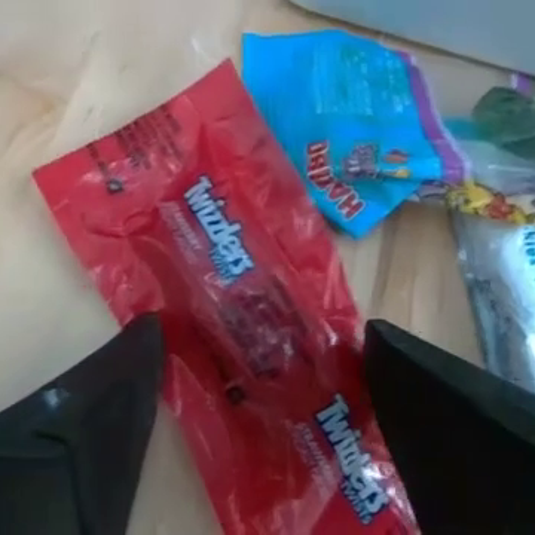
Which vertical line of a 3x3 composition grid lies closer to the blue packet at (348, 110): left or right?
Right.
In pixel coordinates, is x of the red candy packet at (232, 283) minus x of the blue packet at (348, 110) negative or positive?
Negative.
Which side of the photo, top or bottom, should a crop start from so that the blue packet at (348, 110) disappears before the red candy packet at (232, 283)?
Top.
